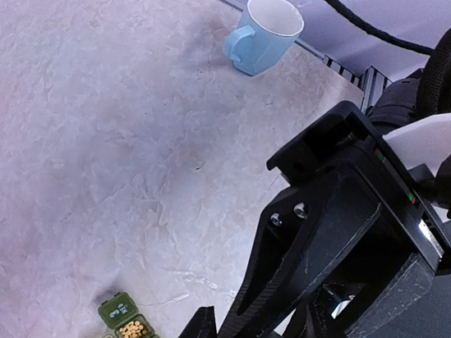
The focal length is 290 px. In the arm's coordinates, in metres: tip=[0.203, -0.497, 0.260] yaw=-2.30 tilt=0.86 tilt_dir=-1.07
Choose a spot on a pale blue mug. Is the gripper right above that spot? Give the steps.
Pale blue mug: at (255, 40)
Spot straight below the gripper: (260, 317)
Error right in the image ≈ 0.061 m
Error up in the image ≈ 0.297 m
Image right, in the arm's axes = (cos(yaw), sin(yaw)) = (cos(-2.30), sin(-2.30)) = (-0.666, -0.746)
Image up, in the arm's axes = (-sin(yaw), cos(yaw)) = (0.746, -0.666)
Move = error right × image right + error up × image up = 0.061 × (-0.666, -0.746) + 0.297 × (0.746, -0.666) = (0.181, -0.243) m
New position = tip + move = (0.203, -0.497) + (0.181, -0.243) = (0.384, -0.740) m
Distance to move = √(0.181² + (-0.243)²) = 0.303 m
Lined up (within 0.02 m)? 0.303 ≥ 0.02, so no
